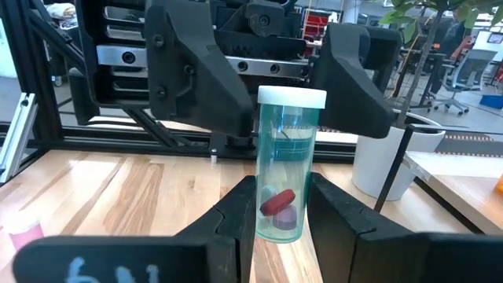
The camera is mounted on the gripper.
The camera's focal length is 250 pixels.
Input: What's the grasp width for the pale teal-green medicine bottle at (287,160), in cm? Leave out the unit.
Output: 2.3
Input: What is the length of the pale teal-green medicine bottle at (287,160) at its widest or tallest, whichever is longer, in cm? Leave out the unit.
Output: 6.7
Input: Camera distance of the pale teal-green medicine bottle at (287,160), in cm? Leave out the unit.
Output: 10.2
